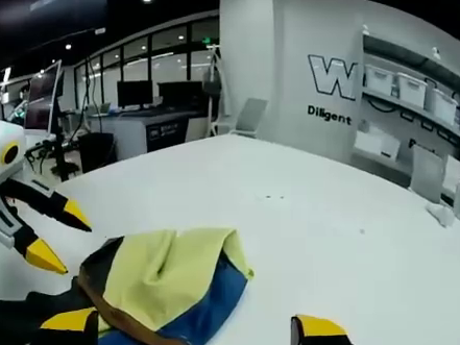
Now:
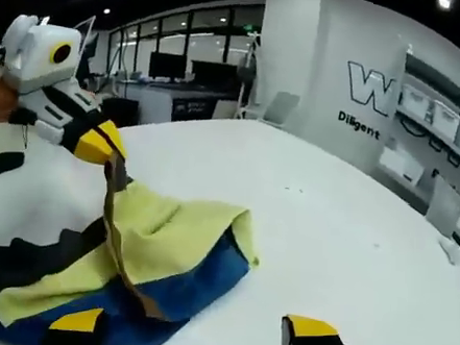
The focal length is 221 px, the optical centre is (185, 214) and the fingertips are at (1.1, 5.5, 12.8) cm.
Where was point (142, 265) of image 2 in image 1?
[156, 311]
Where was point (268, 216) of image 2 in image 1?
[254, 229]
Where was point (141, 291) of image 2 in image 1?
[161, 335]
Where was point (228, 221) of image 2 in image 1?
[221, 244]
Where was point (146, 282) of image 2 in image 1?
[165, 325]
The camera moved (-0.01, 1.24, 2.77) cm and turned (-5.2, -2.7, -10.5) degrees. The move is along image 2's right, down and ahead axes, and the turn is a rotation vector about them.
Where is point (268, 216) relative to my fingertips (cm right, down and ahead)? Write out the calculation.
In image 1: (254, 229)
Lens distortion: small
Corrected for the turn = (254, 229) rotated by (5.2, 2.7, 10.5) degrees = (263, 223)
Disparity in y = 223 - 216 = 7 px, too small to triangulate
Depth ≈ 33.5 cm
Right of the camera ≈ 13.2 cm
Down from the camera ≈ 0.3 cm
Offset = (right, down, depth) - fingertips = (13.2, 0.3, 33.5) - (1.1, 5.5, 12.8) = (12.1, -5.2, 20.7) cm
If I closed now, would that point be between the fingertips? no
